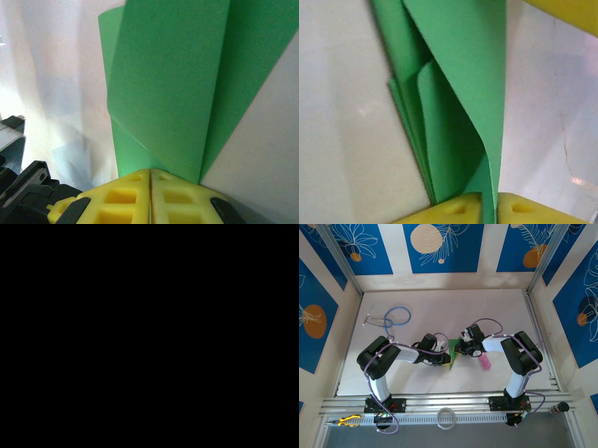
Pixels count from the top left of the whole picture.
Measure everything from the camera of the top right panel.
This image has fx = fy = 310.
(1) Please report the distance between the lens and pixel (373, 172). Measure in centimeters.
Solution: Roughly 7.1 centimeters
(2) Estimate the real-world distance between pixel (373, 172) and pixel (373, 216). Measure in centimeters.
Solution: Roughly 1.1 centimeters
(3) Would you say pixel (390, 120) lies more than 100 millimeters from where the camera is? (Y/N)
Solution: N
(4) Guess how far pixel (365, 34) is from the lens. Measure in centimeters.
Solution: Roughly 6.1 centimeters
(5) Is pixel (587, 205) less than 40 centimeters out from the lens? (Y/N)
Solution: Y
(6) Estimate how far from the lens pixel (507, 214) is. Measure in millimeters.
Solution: Roughly 77 millimeters
